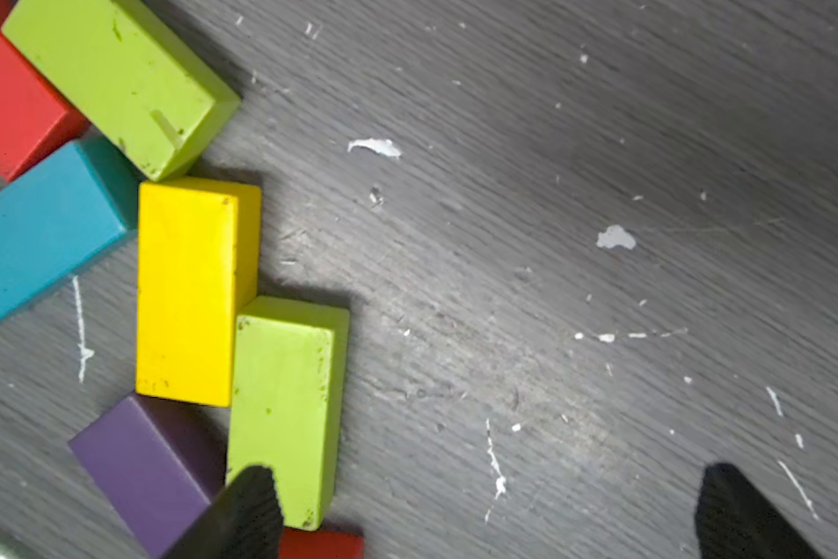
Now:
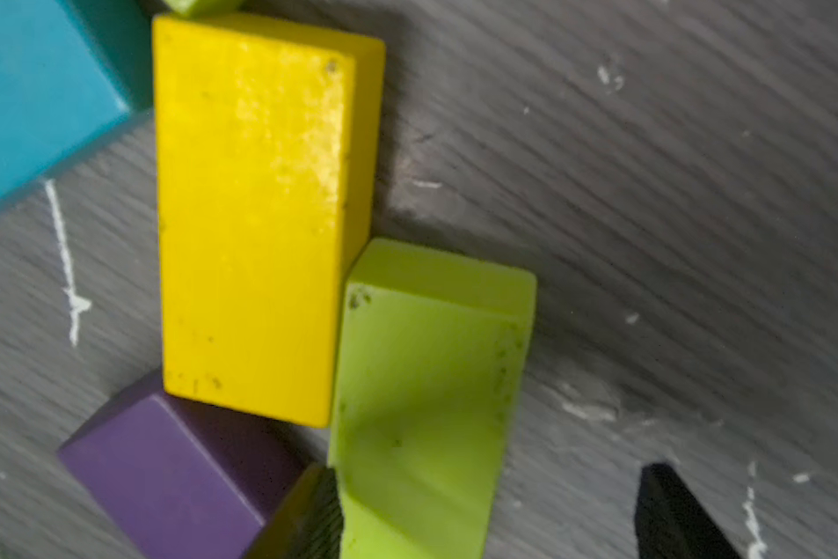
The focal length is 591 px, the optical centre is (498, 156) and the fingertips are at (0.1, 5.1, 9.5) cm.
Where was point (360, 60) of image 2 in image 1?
[241, 198]
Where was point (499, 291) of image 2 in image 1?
[324, 318]
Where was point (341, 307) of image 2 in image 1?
[234, 330]
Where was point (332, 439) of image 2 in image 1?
[232, 416]
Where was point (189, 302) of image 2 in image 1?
[152, 335]
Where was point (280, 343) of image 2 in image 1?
[201, 355]
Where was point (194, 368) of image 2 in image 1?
[154, 375]
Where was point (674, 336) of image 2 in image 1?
[430, 342]
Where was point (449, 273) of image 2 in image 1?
[297, 310]
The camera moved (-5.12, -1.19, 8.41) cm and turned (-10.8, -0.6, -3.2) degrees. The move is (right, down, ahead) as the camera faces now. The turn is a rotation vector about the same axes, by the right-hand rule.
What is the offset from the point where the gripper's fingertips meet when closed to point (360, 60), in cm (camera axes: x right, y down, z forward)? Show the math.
In image 1: (241, 198)
Lens distortion: small
Corrected for the turn = (241, 198) rotated by (10.8, 0.6, 3.2) degrees = (248, 72)
Parallax in x = 248 - 360 = -112 px
Pixels from centre = 248 - 498 = -250 px
Depth = (focal length × move right - pixels from centre × move ahead) / parallax = (591 × (-5.12) - (-250) × 8.41) / (-112) = (-3025.92 - (-2102.5)) / (-112) = -923.42 / (-112) = 8.2 cm
Right of the camera = (x - centre x) × depth / focal length = (360 - 498) × 8.2 / 591 = -1.9 cm
Down from the camera = (y - centre y) × depth / focal length = (60 - 156) × 8.2 / 591 = -1.3 cm
Offset = (right, down, depth) - fingertips = (-1.9, -1.3, 8.2) - (0.1, 5.1, 9.5) = (-2.0, -6.4, -1.3) cm
Would closing now pinch that exact spot? no
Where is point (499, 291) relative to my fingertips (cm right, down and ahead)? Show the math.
In image 1: (324, 318)
Lens distortion: small
Corrected for the turn = (324, 318) rotated by (10.8, 0.6, 3.2) degrees = (331, 193)
Parallax in x = 331 - 499 = -168 px
Pixels from centre = 331 - 498 = -167 px
Depth = (focal length × move right - pixels from centre × move ahead) / parallax = (591 × (-5.12) - (-167) × 8.41) / (-168) = (-3025.92 - (-1404.47)) / (-168) = -1621.45 / (-168) = 9.7 cm
Right of the camera = (x - centre x) × depth / focal length = (499 - 498) × 9.7 / 591 = 0.0 cm
Down from the camera = (y - centre y) × depth / focal length = (291 - 156) × 9.7 / 591 = 2.2 cm
Offset = (right, down, depth) - fingertips = (0.0, 2.2, 9.7) - (0.1, 5.1, 9.5) = (-0.1, -2.9, 0.2) cm
Would closing now pinch that exact spot? no
